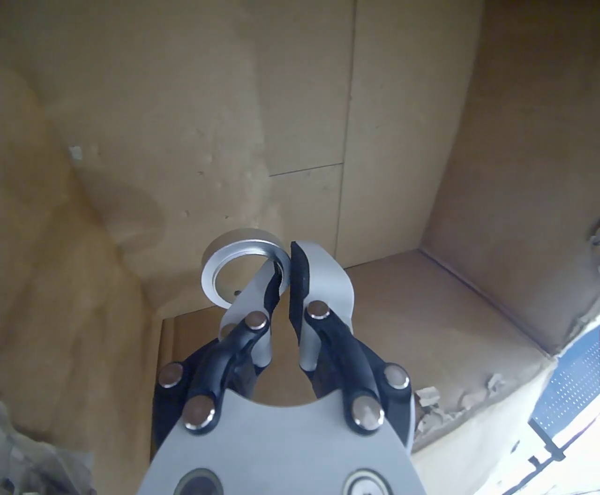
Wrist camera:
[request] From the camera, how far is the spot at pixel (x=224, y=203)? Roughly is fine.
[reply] 0.17 metres
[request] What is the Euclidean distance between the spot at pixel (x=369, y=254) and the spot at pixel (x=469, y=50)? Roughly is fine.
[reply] 0.19 metres
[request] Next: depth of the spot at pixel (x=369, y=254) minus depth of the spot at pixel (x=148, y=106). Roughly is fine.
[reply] 0.13 metres
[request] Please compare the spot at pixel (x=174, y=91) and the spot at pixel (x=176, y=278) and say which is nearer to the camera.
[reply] the spot at pixel (x=174, y=91)
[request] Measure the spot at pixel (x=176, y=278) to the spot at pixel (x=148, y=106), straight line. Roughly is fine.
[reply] 0.13 metres
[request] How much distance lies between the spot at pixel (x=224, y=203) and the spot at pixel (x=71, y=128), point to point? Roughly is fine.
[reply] 0.09 metres
